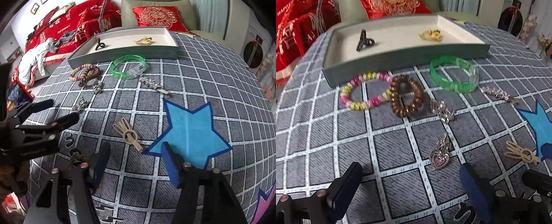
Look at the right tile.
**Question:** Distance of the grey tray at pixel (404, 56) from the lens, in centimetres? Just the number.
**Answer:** 19.1

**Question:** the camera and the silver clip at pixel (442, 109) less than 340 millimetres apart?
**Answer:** Yes.

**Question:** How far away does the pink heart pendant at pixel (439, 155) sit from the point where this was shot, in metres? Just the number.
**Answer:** 0.122

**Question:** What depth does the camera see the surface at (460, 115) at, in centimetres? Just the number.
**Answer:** 15.7

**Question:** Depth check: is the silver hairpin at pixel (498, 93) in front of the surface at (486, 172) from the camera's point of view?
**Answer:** No.

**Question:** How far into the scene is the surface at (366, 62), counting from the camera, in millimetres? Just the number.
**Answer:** 175

